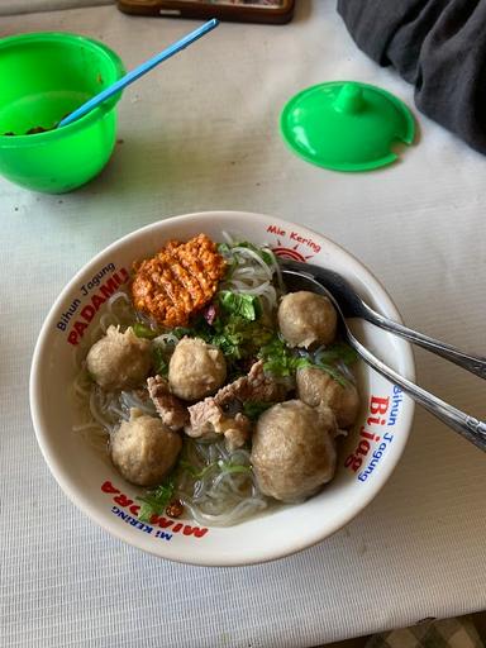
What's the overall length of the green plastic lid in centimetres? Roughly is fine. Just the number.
9

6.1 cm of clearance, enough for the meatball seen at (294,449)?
Yes

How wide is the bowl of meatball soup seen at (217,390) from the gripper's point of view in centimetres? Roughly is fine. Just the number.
18

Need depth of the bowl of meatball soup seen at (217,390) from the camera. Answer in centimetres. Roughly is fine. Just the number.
44

